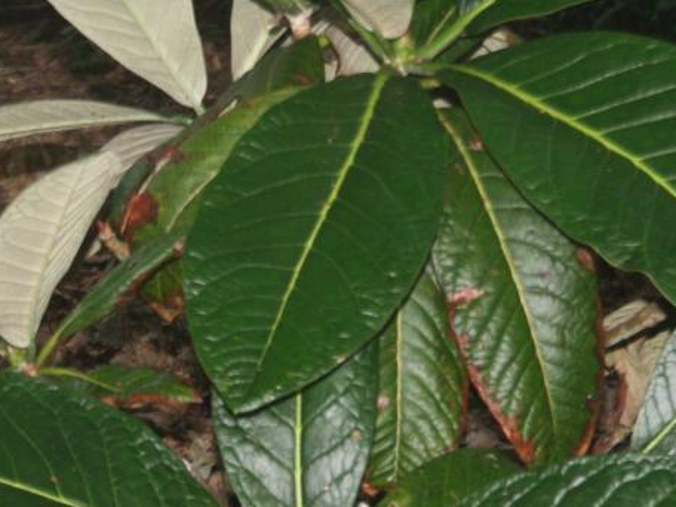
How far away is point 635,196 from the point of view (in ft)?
6.33

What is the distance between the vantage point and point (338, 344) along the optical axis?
6.01ft

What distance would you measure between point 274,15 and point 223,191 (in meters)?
0.56

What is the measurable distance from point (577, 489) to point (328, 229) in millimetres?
405

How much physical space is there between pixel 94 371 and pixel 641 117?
720 millimetres

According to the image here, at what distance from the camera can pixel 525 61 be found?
207 cm

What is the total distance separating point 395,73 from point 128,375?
48cm

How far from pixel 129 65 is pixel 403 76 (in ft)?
1.53

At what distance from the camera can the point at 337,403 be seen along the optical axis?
2140 millimetres

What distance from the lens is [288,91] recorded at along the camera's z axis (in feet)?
7.10

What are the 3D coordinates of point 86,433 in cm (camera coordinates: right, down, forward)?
(-28, 20, 216)

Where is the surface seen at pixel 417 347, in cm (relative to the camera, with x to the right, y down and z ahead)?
(9, 11, 214)

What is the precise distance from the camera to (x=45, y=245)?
2140mm

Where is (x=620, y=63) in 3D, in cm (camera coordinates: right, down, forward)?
(31, -21, 204)

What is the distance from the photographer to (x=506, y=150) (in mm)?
1987

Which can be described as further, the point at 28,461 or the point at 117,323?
the point at 117,323

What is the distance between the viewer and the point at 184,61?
8.05 feet

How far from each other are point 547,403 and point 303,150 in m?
0.41

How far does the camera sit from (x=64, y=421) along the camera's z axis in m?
2.15
